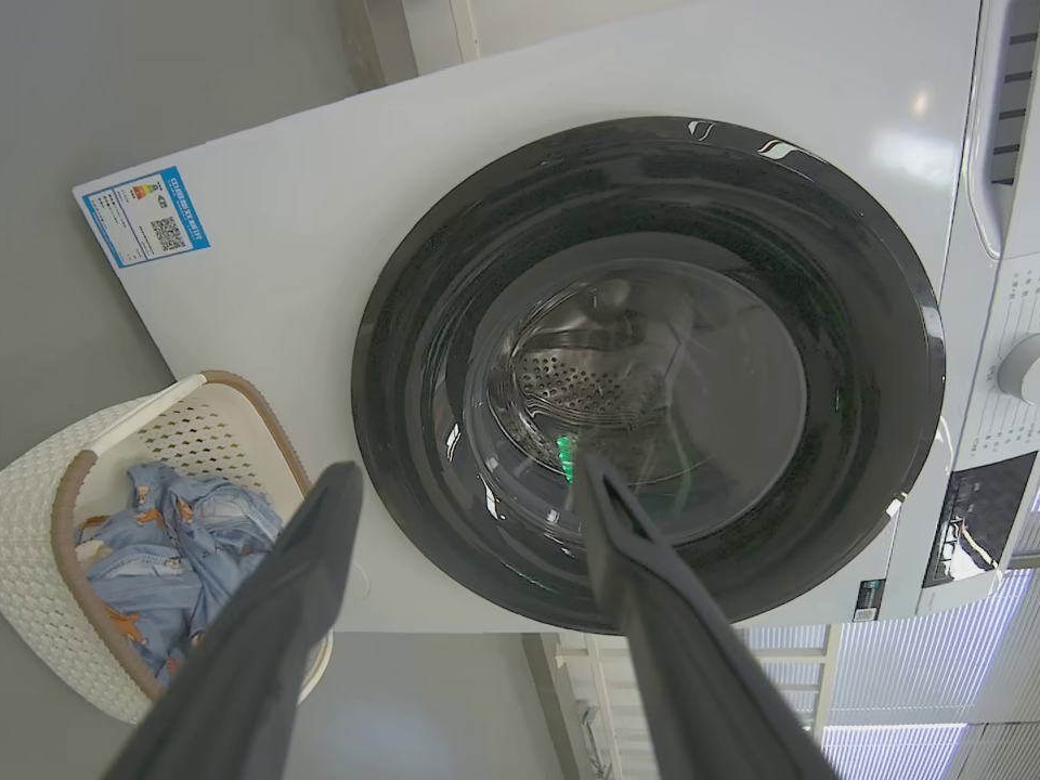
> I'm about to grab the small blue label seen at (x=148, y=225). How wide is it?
about 6.5 centimeters
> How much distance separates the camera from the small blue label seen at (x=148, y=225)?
about 43.7 centimeters
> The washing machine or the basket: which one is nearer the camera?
the washing machine
